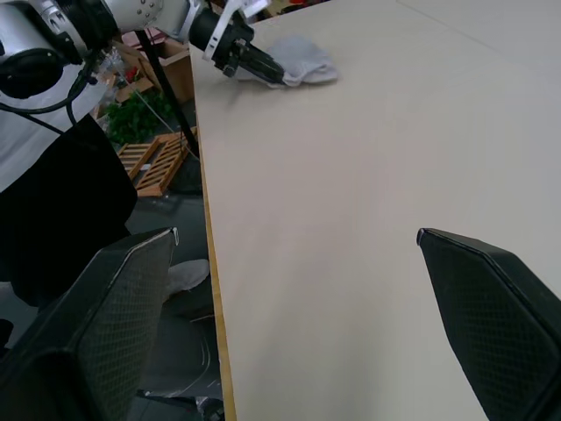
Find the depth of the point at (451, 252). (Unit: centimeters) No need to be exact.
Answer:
9 cm.
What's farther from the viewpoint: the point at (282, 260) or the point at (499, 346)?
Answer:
The point at (282, 260).
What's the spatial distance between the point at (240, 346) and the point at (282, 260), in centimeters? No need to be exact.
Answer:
7 cm.
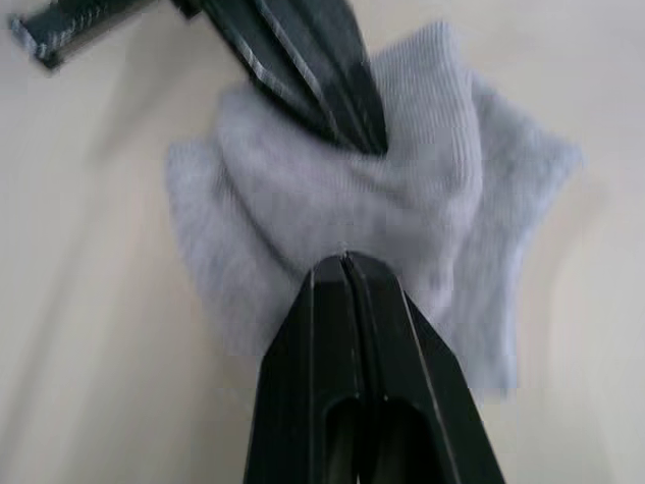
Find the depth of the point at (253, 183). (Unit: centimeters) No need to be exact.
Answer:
11 cm.
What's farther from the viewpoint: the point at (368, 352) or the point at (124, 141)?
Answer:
The point at (124, 141).
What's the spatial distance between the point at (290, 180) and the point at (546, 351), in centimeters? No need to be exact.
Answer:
8 cm.
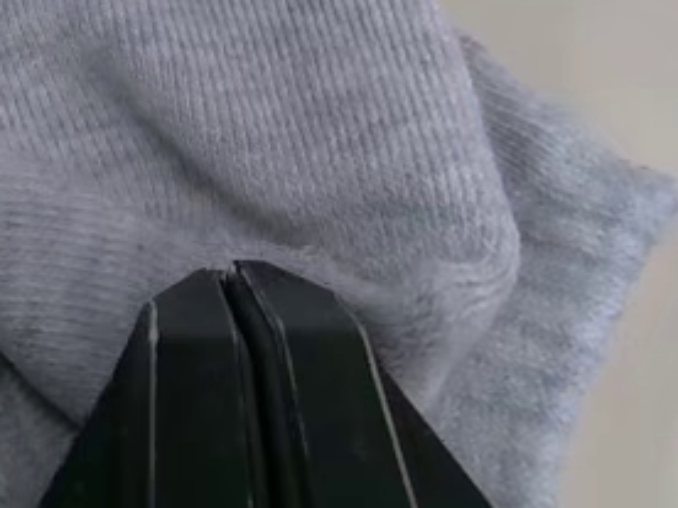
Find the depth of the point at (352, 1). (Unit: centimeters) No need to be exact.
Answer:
11 cm.
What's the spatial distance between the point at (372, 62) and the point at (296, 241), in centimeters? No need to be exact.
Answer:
2 cm.
